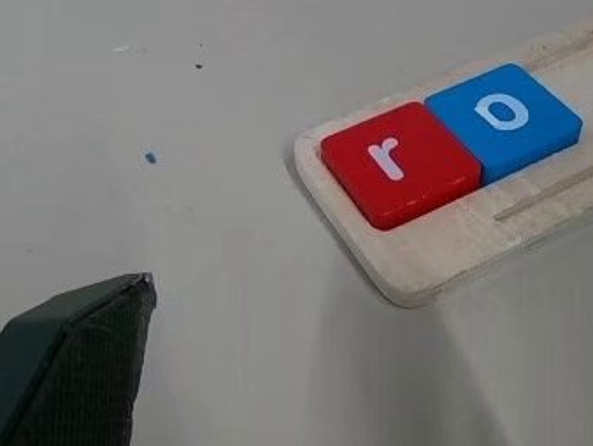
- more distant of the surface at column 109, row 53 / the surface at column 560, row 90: surface at column 109, row 53
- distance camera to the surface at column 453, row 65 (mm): 219
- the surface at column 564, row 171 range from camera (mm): 183
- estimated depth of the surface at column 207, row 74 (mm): 228
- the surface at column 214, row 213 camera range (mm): 187
